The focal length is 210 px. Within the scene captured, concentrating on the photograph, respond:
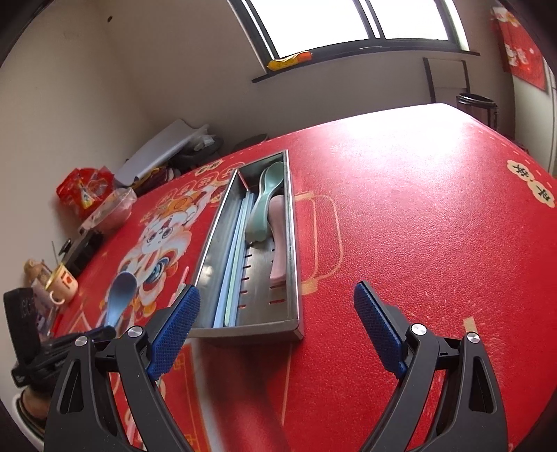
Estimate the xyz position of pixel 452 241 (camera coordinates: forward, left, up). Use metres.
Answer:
(0.144, -0.160, -0.008)

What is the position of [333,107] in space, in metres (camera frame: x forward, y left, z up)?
(1.046, -0.336, 0.704)

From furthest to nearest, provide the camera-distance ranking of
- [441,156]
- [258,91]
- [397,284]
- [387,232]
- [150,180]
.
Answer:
[258,91], [150,180], [441,156], [387,232], [397,284]

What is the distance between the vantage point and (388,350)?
2.71 inches

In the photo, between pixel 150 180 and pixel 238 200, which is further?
pixel 150 180

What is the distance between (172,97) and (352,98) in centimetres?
110.0

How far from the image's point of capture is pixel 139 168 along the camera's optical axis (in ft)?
3.093

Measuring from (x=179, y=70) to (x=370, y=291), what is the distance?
147.2cm

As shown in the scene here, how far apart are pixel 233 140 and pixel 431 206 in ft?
4.196

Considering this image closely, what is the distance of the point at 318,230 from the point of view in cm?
22.6

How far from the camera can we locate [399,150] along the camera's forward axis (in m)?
0.280

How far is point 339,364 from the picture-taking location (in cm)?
12.1

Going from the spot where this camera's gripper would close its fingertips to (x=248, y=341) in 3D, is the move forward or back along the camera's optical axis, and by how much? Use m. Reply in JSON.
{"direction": "forward", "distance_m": 0.019}

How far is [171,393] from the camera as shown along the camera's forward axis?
13.8cm

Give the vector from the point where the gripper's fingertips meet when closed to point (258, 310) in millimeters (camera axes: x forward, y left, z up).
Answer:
(51, 15, -32)

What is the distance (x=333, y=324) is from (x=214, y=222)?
0.542 ft

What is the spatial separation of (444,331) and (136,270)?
1.386ft

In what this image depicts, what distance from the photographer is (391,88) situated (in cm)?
89.5

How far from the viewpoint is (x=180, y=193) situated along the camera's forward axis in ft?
1.700

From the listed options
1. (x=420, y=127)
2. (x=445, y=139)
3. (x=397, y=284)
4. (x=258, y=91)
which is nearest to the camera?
(x=397, y=284)

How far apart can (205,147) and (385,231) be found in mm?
1070

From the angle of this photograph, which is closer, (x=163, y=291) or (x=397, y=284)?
(x=397, y=284)

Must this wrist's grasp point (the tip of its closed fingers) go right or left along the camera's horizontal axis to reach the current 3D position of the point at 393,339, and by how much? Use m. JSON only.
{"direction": "right", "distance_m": 0.046}

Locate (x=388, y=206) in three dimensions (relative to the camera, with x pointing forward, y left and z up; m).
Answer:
(0.209, -0.123, 0.028)

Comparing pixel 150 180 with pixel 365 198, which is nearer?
pixel 365 198

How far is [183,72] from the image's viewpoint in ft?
3.152

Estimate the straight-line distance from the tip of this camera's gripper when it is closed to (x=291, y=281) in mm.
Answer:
15
